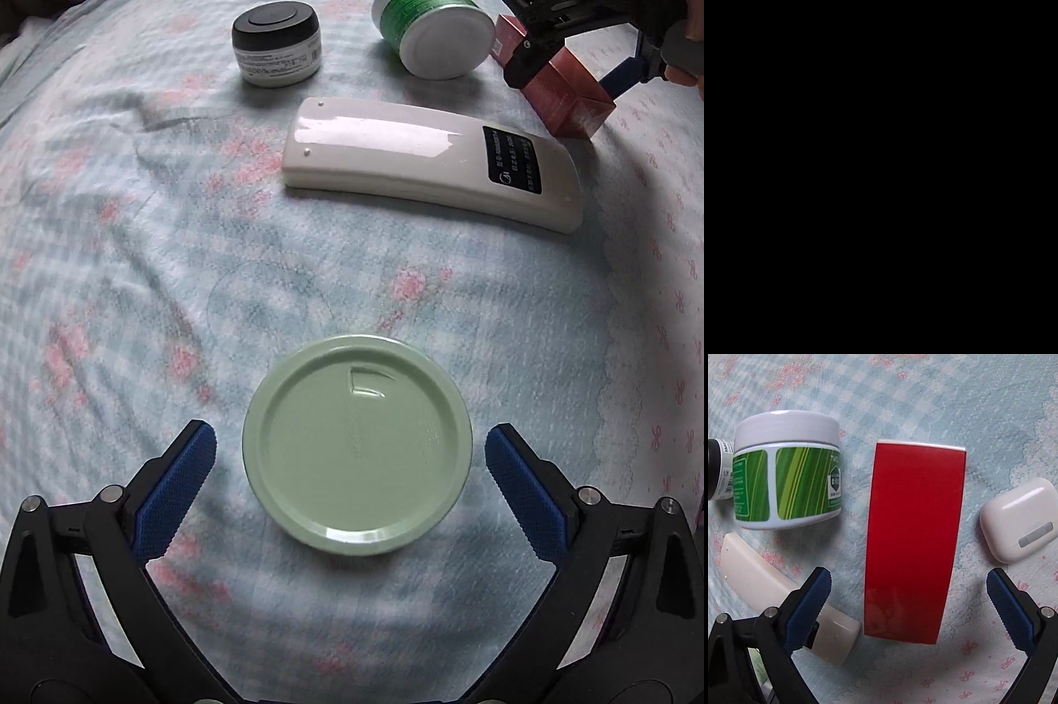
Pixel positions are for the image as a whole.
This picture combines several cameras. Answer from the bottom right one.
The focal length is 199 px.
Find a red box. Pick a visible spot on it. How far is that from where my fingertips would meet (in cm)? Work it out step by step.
Where the fingertips would meet: at (909, 569), depth ≈ 12.9 cm
Red box: at (913, 543), depth ≈ 8.8 cm
Forward = object depth − fingertip depth = 8.8 − 12.9 = -4.1 cm
Right of the fingertips ≈ 0.2 cm
Down from the fingertips ≈ -2.4 cm
Distance = √(forward² + right² + down²) = √((-4.1)² + 0.2² + (-2.4)²) = 4.8 cm
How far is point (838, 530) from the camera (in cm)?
13.2
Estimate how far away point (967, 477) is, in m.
0.120
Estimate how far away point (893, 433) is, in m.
0.120
